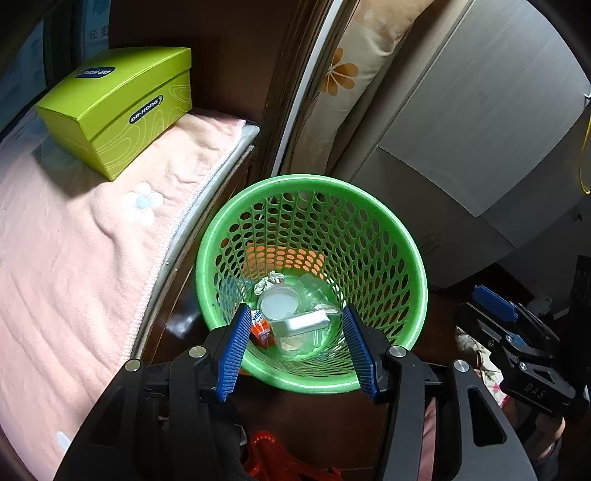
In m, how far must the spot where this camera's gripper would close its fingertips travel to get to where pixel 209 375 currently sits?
0.069

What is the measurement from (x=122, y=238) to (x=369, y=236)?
0.319 meters

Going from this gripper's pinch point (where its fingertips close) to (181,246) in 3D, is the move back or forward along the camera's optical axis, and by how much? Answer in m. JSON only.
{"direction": "forward", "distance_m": 0.042}

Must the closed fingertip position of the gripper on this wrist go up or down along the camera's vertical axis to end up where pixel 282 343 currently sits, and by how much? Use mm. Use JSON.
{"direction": "down", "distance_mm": 129}

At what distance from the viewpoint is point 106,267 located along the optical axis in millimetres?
131

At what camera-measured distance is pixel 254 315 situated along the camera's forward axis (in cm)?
36.0

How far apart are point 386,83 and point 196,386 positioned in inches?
27.15

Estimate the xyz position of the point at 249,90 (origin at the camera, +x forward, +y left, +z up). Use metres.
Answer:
(0.216, 0.054, 0.191)

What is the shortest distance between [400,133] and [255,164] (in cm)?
32.5

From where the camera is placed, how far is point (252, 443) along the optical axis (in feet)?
1.621

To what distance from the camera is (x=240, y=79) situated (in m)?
0.204

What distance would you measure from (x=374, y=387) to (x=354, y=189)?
278 millimetres

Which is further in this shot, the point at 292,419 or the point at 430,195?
the point at 292,419

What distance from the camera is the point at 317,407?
2.041 ft

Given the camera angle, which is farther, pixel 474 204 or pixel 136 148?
pixel 474 204

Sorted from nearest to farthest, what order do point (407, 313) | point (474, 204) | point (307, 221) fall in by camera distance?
point (407, 313)
point (307, 221)
point (474, 204)

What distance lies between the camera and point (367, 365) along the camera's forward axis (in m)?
0.074

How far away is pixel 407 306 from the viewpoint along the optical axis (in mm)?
254

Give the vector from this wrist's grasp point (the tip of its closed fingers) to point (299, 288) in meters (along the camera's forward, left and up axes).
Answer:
(0.345, -0.011, -0.042)

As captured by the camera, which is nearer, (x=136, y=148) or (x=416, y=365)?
(x=416, y=365)

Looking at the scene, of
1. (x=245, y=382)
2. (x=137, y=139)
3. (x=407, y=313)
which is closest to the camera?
(x=137, y=139)

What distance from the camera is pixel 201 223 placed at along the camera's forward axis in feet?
0.684

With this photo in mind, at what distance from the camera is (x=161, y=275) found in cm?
15.0

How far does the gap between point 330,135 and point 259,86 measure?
406mm

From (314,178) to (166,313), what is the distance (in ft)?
0.801

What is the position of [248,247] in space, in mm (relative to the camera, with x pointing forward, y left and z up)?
(340, 71, 6)

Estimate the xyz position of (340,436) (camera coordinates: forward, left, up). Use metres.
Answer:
(0.586, -0.157, -0.640)
